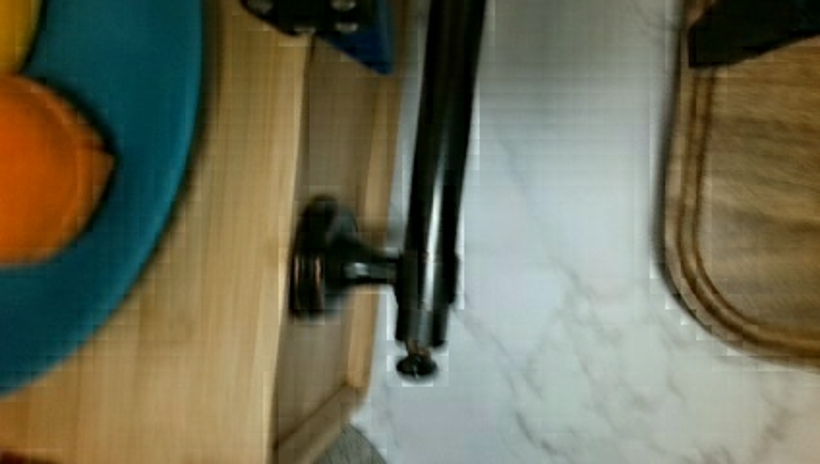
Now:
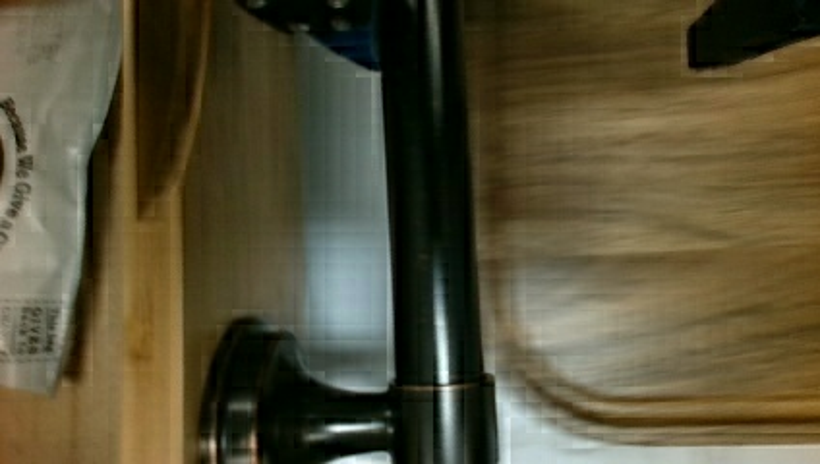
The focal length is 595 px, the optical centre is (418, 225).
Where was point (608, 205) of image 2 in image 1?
[792, 180]
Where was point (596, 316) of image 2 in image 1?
[761, 263]
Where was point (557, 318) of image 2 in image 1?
[730, 259]
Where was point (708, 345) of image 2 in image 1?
out of view
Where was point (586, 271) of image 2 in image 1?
[762, 228]
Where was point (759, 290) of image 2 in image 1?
out of view
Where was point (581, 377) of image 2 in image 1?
[738, 305]
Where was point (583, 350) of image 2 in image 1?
[744, 286]
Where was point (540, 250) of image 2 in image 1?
[728, 206]
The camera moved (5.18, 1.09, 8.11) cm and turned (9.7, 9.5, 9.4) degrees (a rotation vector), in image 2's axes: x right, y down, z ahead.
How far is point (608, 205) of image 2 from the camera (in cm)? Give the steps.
In image 1: (792, 180)
Lens distortion: small
Without the rotation = (792, 180) rotated by (-9.7, -9.5, -9.4) degrees = (662, 233)
Shift in x = 662 - 608 = 54 px
Pixels from centre = 662 - 418 = 244 px
Depth = (focal length · move right - pixels from centre · move ahead) / shift = (595 · 5.18 - 244 · 8.11) / 54 = (3082.1 - 1978.84) / 54 = 1103.26 / 54 = 20.4 cm
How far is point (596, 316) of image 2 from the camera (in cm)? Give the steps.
In image 1: (761, 263)
Lens distortion: small
Without the rotation = (761, 263) rotated by (-9.7, -9.5, -9.4) degrees = (654, 313)
Shift in x = 654 - 596 = 58 px
Pixels from centre = 654 - 418 = 236 px
Depth = (focal length · move right - pixels from centre · move ahead) / shift = (595 · 5.18 - 236 · 8.11) / 58 = (3082.1 - 1913.96) / 58 = 1168.14 / 58 = 20.1 cm
